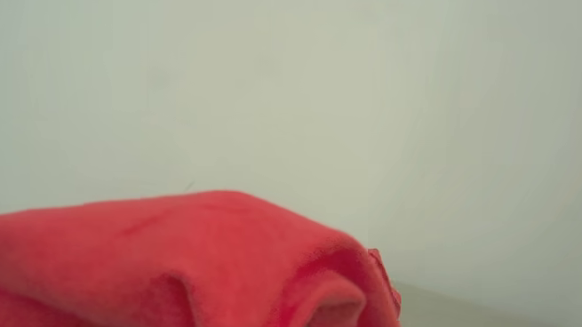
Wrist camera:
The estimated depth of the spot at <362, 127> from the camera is 72.2 centimetres.
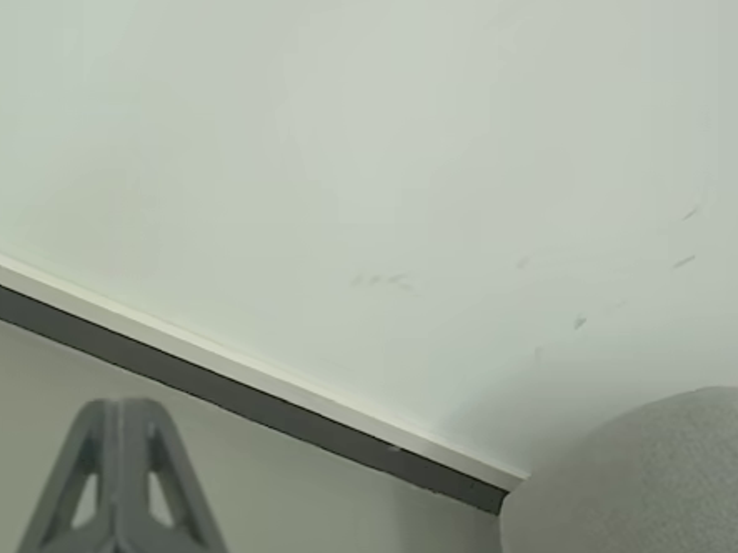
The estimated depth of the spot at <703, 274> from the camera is 83.2 centimetres.
